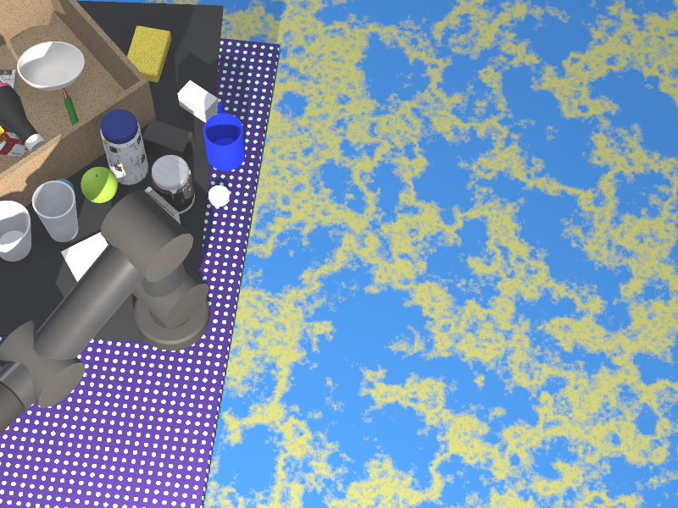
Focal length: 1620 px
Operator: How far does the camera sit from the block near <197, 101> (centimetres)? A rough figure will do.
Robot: 275 cm
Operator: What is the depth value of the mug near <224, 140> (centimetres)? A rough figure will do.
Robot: 276 cm
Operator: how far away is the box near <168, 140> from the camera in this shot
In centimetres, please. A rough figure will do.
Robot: 271 cm
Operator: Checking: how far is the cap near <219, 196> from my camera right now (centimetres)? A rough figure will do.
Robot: 271 cm
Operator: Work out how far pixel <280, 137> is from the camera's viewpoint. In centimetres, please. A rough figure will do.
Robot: 354 cm
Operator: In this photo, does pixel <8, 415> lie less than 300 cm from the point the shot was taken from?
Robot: Yes
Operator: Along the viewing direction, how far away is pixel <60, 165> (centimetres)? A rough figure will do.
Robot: 269 cm
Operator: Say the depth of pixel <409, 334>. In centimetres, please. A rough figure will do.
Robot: 334 cm
